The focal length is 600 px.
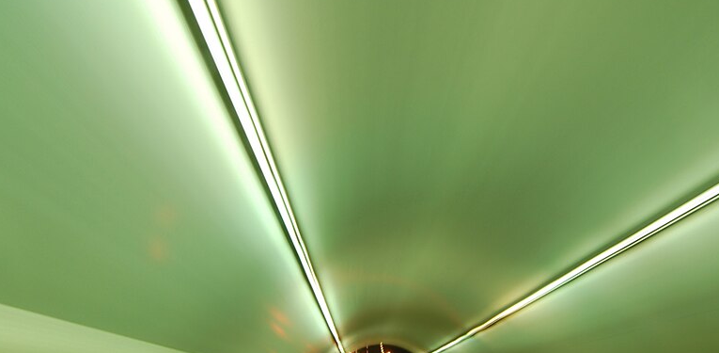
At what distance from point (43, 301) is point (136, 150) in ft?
10.9

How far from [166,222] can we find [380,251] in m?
12.9

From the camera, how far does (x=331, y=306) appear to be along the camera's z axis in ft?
116

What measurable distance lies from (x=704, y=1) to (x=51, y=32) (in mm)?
8952

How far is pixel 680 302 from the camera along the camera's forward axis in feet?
61.1

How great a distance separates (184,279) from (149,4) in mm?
9292

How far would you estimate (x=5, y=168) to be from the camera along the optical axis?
8.19 meters

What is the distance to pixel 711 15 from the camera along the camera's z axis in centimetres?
909

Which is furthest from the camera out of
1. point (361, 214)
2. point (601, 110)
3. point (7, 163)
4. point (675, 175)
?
point (361, 214)

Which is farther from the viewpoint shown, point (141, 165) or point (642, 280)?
point (642, 280)

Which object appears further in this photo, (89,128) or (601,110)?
(601,110)

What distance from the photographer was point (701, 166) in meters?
13.3

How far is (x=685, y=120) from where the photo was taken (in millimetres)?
11809

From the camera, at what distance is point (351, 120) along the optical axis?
1280cm

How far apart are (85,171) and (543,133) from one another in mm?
9077

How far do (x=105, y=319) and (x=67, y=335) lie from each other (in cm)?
134

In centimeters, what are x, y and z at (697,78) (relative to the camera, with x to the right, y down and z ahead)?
(597, -172, 1052)

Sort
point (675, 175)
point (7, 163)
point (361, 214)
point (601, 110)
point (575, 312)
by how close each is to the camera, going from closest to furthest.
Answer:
point (7, 163) → point (601, 110) → point (675, 175) → point (361, 214) → point (575, 312)

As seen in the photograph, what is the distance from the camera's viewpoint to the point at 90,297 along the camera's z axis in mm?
12304

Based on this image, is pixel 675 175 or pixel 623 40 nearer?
pixel 623 40

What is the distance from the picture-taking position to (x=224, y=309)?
66.2 ft

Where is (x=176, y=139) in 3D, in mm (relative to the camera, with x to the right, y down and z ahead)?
(-3287, -654, 10963)

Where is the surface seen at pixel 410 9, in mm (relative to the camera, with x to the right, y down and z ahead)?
(792, -2575, 9410)
